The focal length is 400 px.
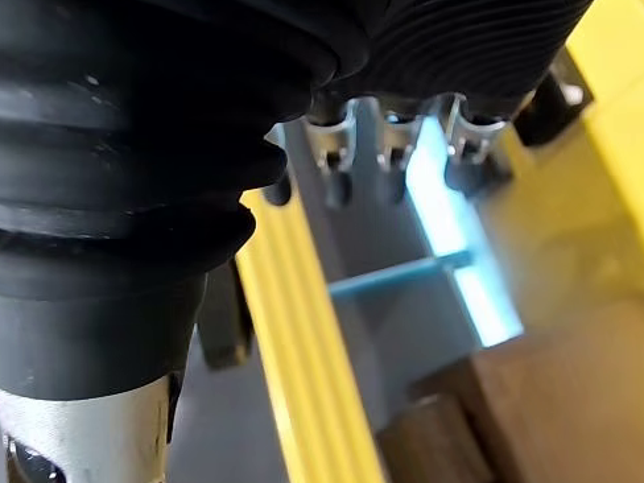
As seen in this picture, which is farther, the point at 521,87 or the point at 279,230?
the point at 279,230

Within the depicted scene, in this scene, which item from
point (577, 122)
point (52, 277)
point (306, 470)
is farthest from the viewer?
point (577, 122)

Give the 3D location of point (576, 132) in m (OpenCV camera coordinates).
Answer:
(0.353, -0.151, 0.540)

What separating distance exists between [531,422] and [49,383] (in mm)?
494

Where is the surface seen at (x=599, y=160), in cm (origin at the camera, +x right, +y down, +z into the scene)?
(37.2, -10.8, 51.7)

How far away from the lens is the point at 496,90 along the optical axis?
9.4 centimetres

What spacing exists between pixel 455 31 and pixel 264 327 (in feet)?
0.78

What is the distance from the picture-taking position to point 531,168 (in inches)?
24.64

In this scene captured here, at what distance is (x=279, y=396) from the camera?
0.878ft

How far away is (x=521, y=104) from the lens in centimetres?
11.3

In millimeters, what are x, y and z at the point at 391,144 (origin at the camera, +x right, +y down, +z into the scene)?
(27, -37, 151)

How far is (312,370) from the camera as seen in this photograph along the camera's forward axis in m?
0.28

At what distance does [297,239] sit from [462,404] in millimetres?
305

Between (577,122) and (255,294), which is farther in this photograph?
(577,122)

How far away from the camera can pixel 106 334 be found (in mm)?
63

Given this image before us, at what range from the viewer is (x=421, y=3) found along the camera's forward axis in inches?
2.65

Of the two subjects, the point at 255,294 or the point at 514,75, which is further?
the point at 255,294

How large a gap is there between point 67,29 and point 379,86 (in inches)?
2.57

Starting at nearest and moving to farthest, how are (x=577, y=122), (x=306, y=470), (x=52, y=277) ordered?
(x=52, y=277)
(x=306, y=470)
(x=577, y=122)

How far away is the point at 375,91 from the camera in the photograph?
9.5 centimetres

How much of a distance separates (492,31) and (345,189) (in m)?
0.11

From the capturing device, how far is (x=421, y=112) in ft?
0.42

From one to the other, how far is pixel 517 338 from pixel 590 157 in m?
0.27
